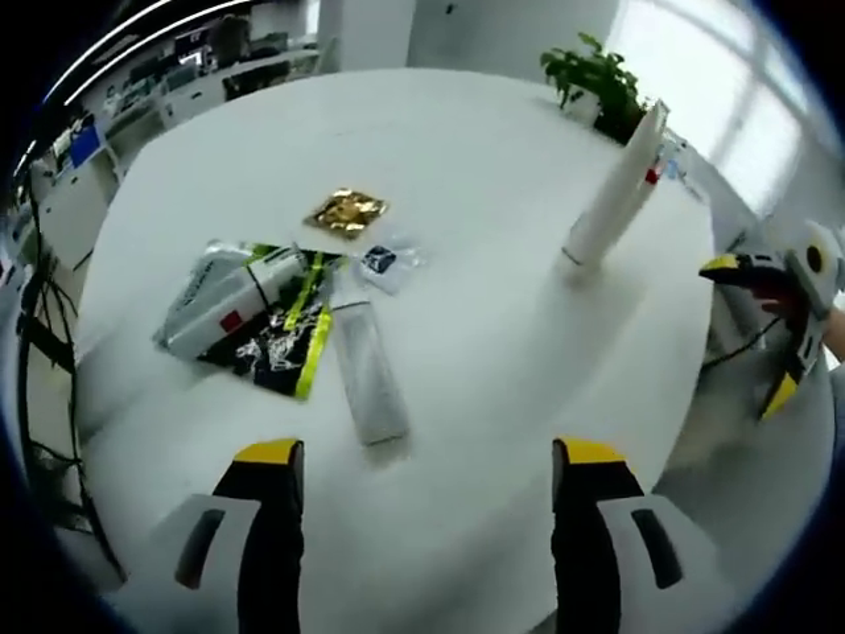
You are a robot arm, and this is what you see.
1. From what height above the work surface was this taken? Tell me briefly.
The camera is 17.6 cm above the work surface.
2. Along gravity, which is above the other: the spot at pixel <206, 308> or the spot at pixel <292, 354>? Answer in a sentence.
Of the spot at pixel <206, 308> and the spot at pixel <292, 354>, the spot at pixel <206, 308> is higher.
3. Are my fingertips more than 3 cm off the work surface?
yes
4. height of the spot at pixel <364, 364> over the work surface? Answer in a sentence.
The spot at pixel <364, 364> is 3.0 cm above the work surface.
